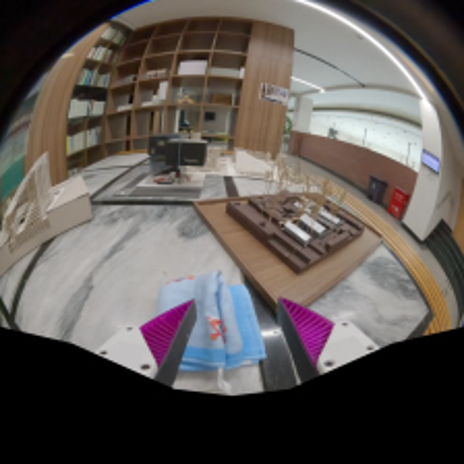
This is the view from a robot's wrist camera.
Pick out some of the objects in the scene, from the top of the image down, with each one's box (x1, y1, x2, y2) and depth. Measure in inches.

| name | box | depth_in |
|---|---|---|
| book | [157, 81, 168, 99] | 73.9 |
| black monitor | [149, 133, 180, 174] | 28.0 |
| black monitor | [166, 139, 207, 168] | 24.0 |
| white architectural model | [234, 149, 273, 178] | 41.2 |
| dark trash bin | [367, 176, 387, 205] | 112.1 |
| brown architectural model | [226, 191, 365, 273] | 16.5 |
| wooden board | [195, 197, 381, 309] | 13.7 |

